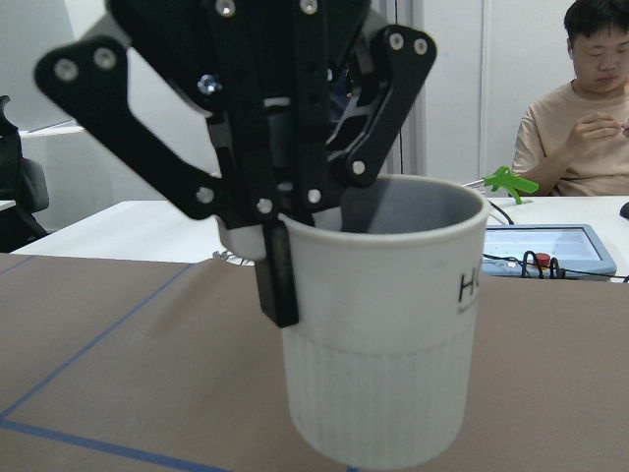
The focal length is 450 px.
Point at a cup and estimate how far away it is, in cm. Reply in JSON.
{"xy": [387, 265], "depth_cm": 13.4}
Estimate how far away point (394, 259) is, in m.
0.13
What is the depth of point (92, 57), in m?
0.12
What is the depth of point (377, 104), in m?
0.15
